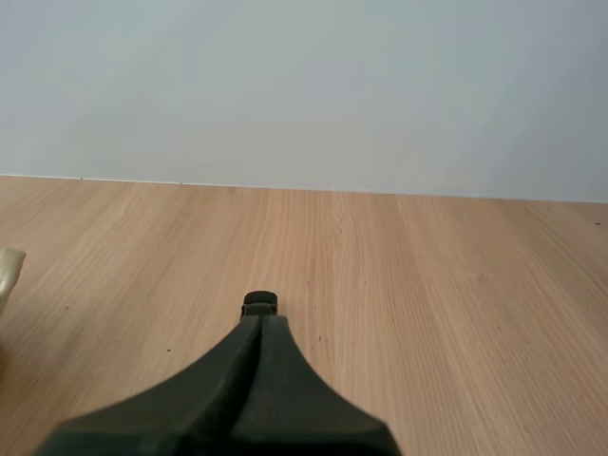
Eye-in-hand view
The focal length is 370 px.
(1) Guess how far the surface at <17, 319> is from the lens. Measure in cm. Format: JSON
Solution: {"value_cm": 29.0}
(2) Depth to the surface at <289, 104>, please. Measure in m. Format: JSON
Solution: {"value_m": 0.430}
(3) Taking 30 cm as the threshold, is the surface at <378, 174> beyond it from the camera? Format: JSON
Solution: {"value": true}
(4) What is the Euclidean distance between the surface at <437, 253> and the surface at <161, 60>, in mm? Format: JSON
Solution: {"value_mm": 366}
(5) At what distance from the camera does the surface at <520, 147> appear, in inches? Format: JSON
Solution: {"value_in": 17.7}
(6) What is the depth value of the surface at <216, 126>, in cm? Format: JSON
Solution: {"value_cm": 44.8}
